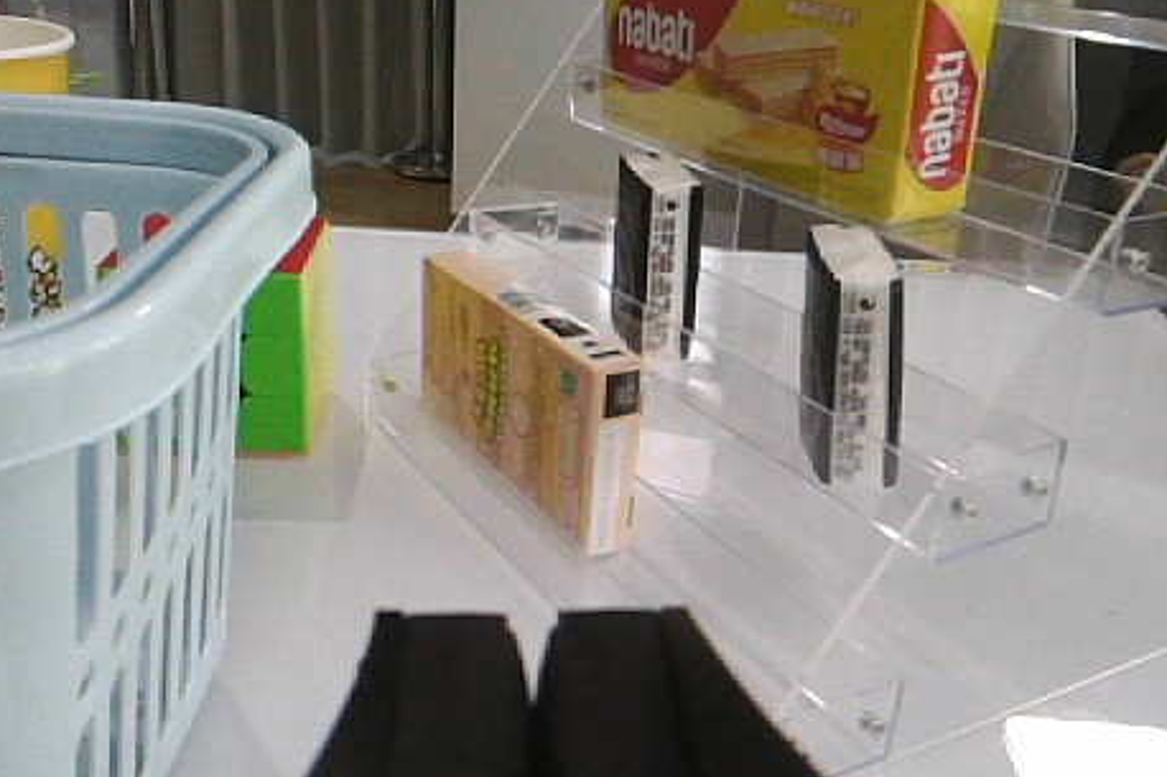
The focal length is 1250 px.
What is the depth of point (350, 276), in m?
0.817
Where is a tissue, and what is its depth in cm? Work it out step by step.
Location: (849, 357)
Edge pixels: (852, 228), (852, 480)
Span in the image = 480 - 228 = 252 px
Real span: about 8.3 cm
Distance from the camera = focal length * real span / span in the image = 1250 * 8.3 / 252 = 41.2 cm
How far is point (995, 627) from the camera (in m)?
0.477
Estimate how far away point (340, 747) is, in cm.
9.0
